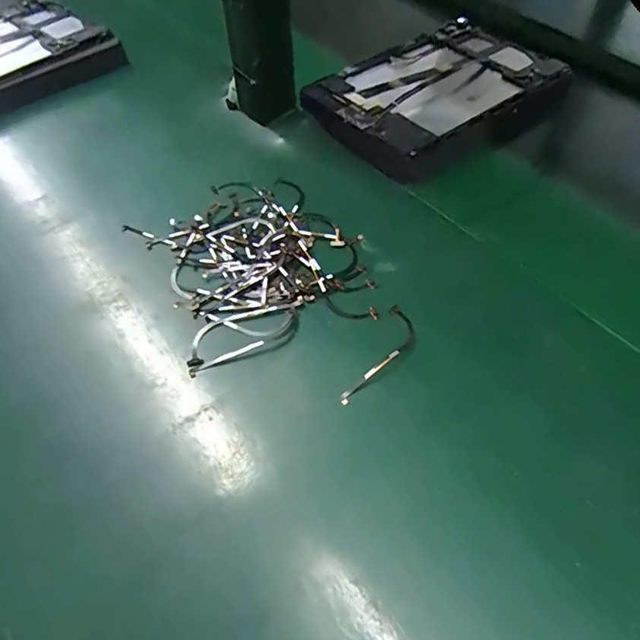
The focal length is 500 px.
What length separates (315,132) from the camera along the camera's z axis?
1.520ft

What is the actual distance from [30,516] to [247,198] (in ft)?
0.89

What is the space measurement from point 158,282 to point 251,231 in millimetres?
81

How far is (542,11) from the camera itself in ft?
3.63

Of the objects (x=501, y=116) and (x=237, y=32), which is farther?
(x=501, y=116)

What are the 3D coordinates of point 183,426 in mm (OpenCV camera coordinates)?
(-82, 64, 308)

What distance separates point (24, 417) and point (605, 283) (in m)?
0.41

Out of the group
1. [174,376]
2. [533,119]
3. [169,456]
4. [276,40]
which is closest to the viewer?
[169,456]

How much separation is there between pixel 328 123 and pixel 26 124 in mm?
303

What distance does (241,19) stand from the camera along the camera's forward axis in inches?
15.80

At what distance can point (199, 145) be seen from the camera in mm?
464

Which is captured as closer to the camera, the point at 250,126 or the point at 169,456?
the point at 169,456

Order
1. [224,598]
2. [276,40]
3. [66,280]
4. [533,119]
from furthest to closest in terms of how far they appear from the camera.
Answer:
[533,119]
[276,40]
[66,280]
[224,598]

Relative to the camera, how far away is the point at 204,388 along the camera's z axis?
0.33 meters

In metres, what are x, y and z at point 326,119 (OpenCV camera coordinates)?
(0.006, -0.185, 0.462)

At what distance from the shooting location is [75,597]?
25.5cm

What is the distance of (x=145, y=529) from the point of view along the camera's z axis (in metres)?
0.28

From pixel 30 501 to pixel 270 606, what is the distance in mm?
147

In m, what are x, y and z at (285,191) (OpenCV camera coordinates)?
(-0.030, -0.111, 0.435)

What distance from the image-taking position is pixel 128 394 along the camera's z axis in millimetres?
321

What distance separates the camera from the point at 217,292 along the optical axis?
14.41 inches

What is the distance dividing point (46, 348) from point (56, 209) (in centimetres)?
14.0

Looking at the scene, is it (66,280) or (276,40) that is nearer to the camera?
(66,280)
